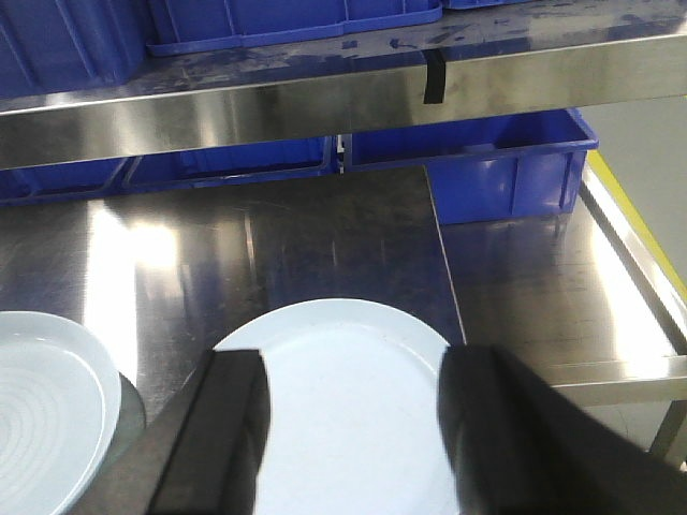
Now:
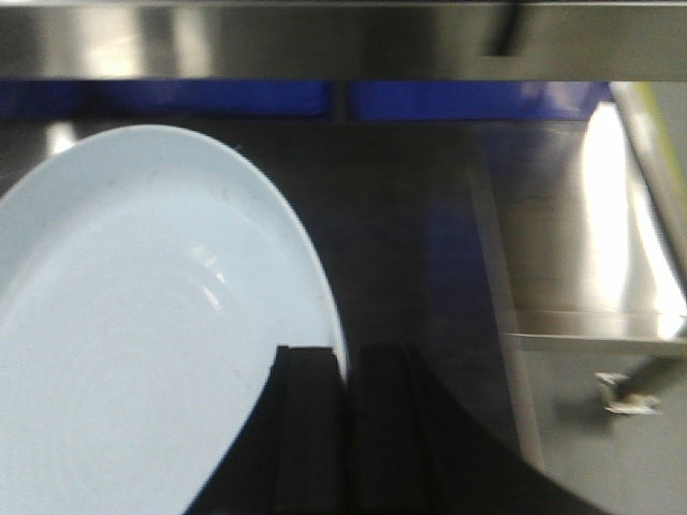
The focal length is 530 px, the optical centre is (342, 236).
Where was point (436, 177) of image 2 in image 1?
[399, 195]
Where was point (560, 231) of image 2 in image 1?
[554, 300]
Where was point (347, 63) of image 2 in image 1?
[324, 121]
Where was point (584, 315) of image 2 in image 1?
[589, 366]
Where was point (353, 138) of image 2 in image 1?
[337, 181]
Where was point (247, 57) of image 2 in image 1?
[255, 124]
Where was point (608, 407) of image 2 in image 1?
hidden
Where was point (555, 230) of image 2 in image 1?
[549, 300]
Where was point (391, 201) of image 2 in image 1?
[366, 212]
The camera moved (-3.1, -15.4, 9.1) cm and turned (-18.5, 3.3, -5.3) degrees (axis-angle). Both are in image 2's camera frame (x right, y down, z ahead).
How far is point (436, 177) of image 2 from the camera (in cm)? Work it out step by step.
Same point in image 1: (399, 195)
Lens distortion: small
Without the rotation = (399, 195) rotated by (18.5, -3.3, 5.3) degrees = (384, 17)
Disparity in y = 17 - 177 = -160 px
Pixels from centre = 17 - 236 = -219 px
Depth = (focal length * move down - pixels from centre * move ahead) / disparity = (530 * (-15.4) - (-219) * 9.1) / (-160) = (-8162 - (-1992.9)) / (-160) = -6169.1 / (-160) = 38.6 cm
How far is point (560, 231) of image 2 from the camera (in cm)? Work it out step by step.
Same point in image 1: (554, 300)
Lens distortion: small
Without the rotation = (554, 300) rotated by (18.5, -3.3, 5.3) degrees = (522, 146)
Disparity in y = 146 - 231 = -85 px
Pixels from centre = 146 - 236 = -90 px
Depth = (focal length * move down - pixels from centre * move ahead) / disparity = (530 * (-15.4) - (-90) * 9.1) / (-85) = (-8162 - (-819)) / (-85) = -7343 / (-85) = 86.4 cm
